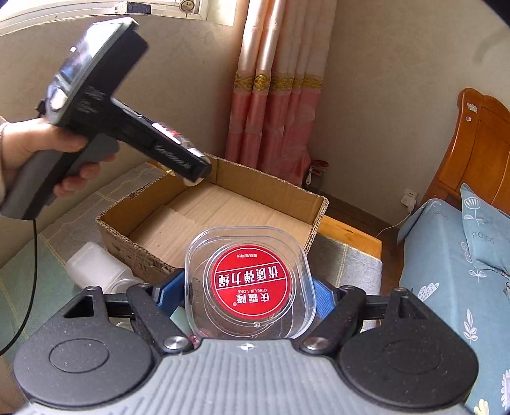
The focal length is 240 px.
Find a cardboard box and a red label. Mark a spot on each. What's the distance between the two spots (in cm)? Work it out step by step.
Cardboard box: at (149, 229), depth ≈ 35.2 cm
Red label: at (250, 278), depth ≈ 11.8 cm
Offset across the image ≈ 15.5 cm
Depth offset = 35.2 − 11.8 = 23.4 cm
Straight-line distance = √(offset across the image² + depth offset²) = √(15.5² + 23.4²) = 28.1 cm
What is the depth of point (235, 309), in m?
0.110
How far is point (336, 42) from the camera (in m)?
0.917
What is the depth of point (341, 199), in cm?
140.9
